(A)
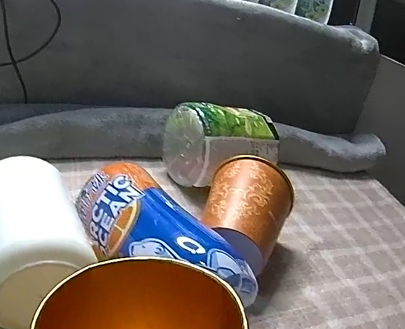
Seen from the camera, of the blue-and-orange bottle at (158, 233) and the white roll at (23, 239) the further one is the blue-and-orange bottle.
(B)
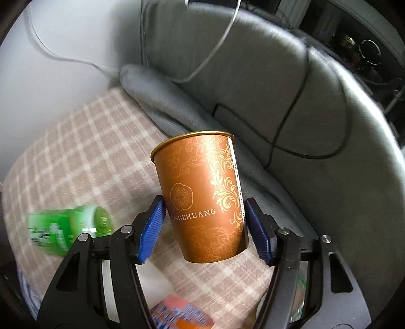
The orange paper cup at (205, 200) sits 3.4 inches from the camera.
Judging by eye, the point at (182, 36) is 7.0 inches from the camera.
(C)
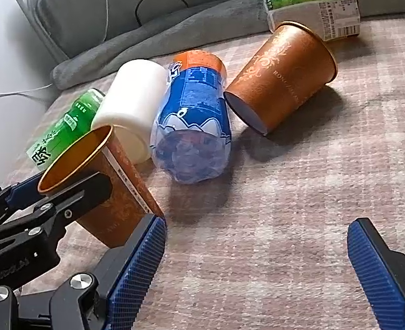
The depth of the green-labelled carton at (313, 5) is 10.4 inches.
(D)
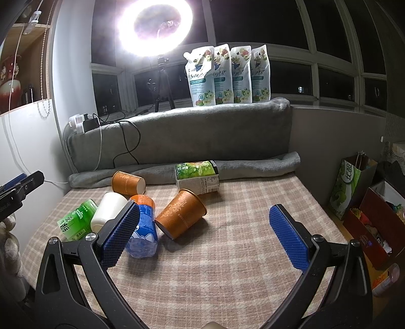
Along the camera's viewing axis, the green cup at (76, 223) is 9.4 inches out.
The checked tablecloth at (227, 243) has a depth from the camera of 9.8 inches.
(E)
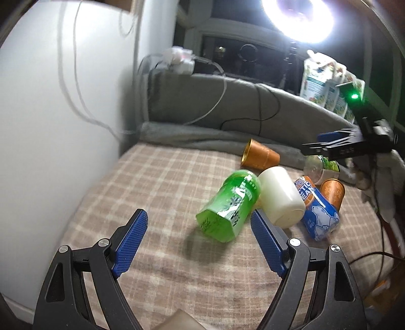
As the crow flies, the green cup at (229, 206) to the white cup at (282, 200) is 3.6 inches.
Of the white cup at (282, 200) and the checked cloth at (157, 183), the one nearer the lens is the white cup.
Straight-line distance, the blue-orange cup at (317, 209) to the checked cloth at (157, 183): 12.2 inches.
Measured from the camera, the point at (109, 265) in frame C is 3.5 inches away.
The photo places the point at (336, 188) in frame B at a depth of 4.6 inches.
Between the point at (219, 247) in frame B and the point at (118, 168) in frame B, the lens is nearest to the point at (219, 247) in frame B.
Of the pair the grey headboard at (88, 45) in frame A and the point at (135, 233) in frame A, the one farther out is the grey headboard at (88, 45) in frame A.
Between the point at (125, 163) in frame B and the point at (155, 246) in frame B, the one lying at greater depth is the point at (125, 163) in frame B.
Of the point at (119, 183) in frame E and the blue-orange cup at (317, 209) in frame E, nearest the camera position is the blue-orange cup at (317, 209) in frame E.
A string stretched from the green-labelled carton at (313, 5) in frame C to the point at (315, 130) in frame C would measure 5.3 inches.
